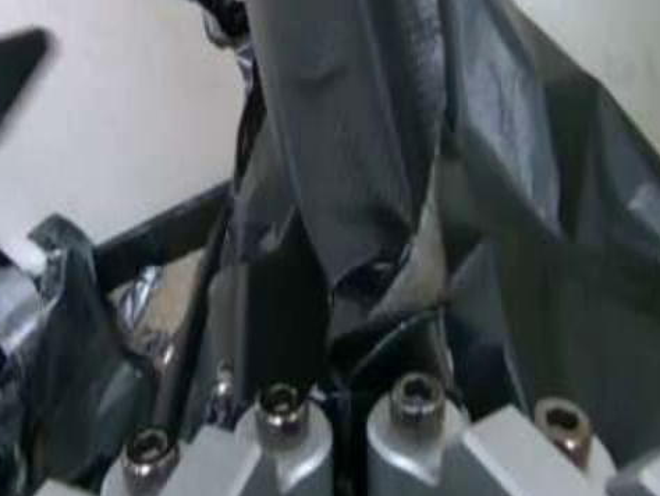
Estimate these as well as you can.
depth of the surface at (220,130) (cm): 64.5
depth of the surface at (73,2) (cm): 54.5
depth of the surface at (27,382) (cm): 69.5
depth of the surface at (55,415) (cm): 65.5
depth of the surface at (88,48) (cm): 57.6
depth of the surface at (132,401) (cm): 63.4
